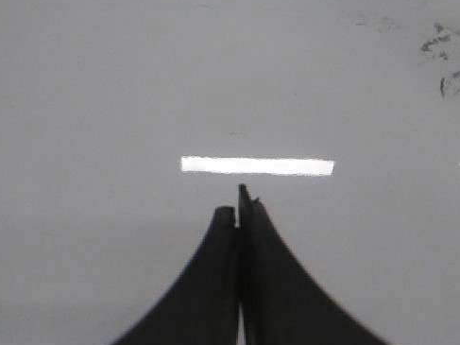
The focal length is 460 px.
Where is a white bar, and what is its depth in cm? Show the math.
Pixel: (239, 165)
Edge pixels: (181, 164), (332, 168)
Apparent size = √((332 - 181)² + (168 - 164)²) = 151 px
Real size ≈ 11.1 cm
Depth = focal length · real size / apparent size = 460 · 11.1 / 151 = 33.8 cm
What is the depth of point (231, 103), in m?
0.348
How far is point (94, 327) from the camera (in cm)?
32.1
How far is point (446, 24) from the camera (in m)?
0.360
